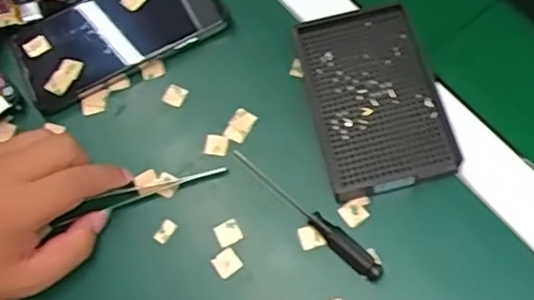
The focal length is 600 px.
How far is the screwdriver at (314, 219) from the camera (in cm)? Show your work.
Edge pixels: (236, 150), (380, 278)
Real span across the line of sight ≈ 13.2 cm
Span in the image = sqrt((380 - 236)^2 + (278 - 150)^2) = 193 px
Depth = focal length * real span / span in the image = 600 * 13.2 / 193 = 41.0 cm
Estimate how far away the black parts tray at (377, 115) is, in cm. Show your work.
Edge pixels: (354, 11), (401, 187)
Real span across the line of sight ≈ 13.4 cm
Span in the image = sqrt((401 - 354)^2 + (187 - 11)^2) = 182 px
Depth = focal length * real span / span in the image = 600 * 13.4 / 182 = 44.2 cm
